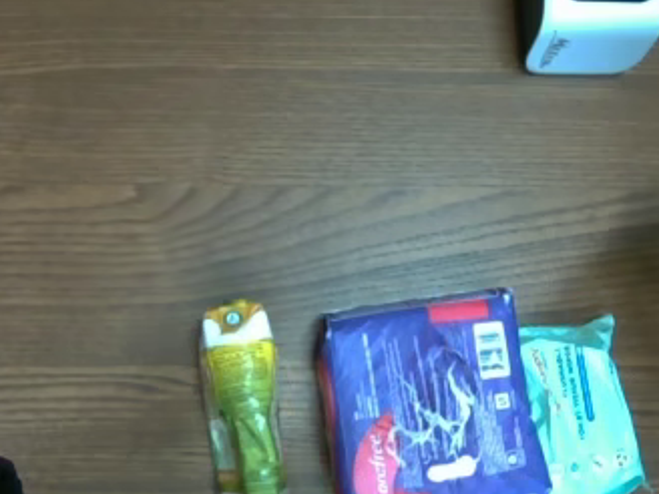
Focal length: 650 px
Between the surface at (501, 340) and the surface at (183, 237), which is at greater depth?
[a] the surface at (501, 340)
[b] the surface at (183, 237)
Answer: b
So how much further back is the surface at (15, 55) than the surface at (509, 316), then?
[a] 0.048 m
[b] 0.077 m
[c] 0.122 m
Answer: b
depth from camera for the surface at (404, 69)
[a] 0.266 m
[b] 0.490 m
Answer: b
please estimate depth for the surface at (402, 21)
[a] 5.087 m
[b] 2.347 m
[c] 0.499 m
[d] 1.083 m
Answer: c
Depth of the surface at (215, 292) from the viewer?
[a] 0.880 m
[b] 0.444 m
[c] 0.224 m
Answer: b
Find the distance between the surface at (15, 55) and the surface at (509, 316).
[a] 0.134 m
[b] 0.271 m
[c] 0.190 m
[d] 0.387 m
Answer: d
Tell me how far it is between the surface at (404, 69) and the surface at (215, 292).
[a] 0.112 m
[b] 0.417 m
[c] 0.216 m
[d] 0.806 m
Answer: c
